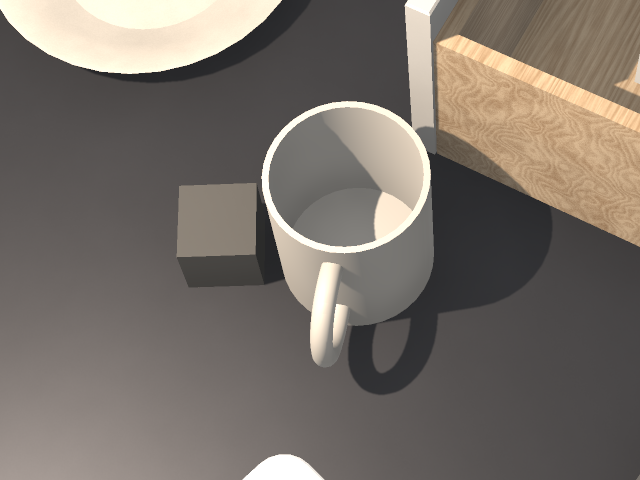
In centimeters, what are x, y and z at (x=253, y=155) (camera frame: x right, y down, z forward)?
(-3.3, -4.2, 82.3)

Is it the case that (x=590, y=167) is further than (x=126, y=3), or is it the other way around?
(x=126, y=3)

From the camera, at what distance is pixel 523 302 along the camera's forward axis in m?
0.78

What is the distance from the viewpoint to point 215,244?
76.4cm

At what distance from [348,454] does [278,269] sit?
0.327 feet

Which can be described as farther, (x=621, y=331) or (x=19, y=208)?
(x=19, y=208)

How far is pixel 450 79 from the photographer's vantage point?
72.7cm

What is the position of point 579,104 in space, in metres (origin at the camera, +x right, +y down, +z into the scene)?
(0.109, -0.057, 0.687)

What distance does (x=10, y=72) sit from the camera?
85.5 cm

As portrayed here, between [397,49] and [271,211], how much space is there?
0.17 m

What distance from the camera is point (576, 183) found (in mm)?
750

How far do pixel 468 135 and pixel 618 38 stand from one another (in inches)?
4.21

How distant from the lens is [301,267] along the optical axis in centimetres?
73.6

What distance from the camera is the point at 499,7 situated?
2.465 feet

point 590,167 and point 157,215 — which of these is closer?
point 590,167

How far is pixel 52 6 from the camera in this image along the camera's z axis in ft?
2.81

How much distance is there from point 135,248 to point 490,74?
0.21m
